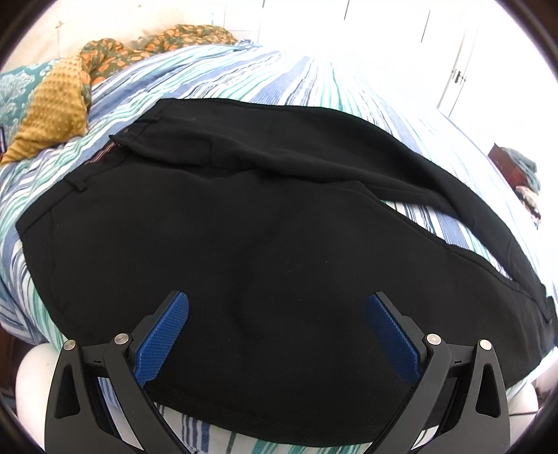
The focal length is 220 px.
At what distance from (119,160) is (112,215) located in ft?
0.336

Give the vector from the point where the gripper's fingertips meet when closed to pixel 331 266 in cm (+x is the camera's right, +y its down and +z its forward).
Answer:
(4.0, -0.9, 1.6)

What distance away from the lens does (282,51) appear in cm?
110.8

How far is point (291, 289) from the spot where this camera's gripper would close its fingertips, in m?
0.010

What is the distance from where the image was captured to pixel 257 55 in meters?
0.840

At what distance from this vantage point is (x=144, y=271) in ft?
0.407

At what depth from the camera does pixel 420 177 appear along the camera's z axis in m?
0.255

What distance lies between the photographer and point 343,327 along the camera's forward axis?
4.66 inches

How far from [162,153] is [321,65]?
3.788 ft

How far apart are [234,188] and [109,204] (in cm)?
12.2

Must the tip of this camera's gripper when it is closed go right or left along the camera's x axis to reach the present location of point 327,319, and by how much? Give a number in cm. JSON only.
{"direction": "right", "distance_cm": 3.2}

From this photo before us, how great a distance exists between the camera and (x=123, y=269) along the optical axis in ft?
0.397

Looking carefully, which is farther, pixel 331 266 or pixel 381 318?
pixel 331 266

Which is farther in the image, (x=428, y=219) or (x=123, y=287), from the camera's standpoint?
(x=428, y=219)

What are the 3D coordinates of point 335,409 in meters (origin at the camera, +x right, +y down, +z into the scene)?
(0.033, 0.099, 0.085)

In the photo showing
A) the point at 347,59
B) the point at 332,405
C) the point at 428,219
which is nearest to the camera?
the point at 332,405

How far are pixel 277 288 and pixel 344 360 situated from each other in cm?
6.2

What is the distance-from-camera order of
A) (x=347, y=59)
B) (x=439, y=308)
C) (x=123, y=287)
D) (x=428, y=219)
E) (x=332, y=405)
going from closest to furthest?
(x=332, y=405) → (x=123, y=287) → (x=439, y=308) → (x=428, y=219) → (x=347, y=59)

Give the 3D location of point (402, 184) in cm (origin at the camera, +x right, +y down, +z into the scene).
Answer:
(16.4, -6.0, 23.8)

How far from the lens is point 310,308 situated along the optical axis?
12.5 cm

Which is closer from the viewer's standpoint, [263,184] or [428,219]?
[263,184]

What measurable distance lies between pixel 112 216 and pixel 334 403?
0.214 m

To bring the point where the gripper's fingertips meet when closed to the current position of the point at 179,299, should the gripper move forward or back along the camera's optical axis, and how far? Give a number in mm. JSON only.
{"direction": "back", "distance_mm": 32}

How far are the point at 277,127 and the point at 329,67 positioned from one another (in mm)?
1022

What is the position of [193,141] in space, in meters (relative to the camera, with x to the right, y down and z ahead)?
(-0.097, -0.104, 0.223)

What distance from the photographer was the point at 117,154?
0.685ft

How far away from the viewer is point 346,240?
162 millimetres
